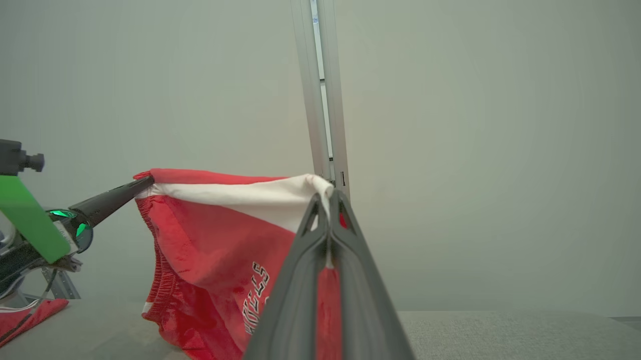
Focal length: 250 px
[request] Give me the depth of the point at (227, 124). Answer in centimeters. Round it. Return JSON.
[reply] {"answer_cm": 58}
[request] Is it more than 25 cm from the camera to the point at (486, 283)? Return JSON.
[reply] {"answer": true}
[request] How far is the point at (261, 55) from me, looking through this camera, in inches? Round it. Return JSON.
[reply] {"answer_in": 20}
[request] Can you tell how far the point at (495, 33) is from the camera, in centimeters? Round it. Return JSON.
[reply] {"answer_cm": 45}
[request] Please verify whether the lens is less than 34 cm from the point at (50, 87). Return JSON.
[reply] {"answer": false}
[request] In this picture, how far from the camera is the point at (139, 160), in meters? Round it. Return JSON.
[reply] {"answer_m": 0.64}
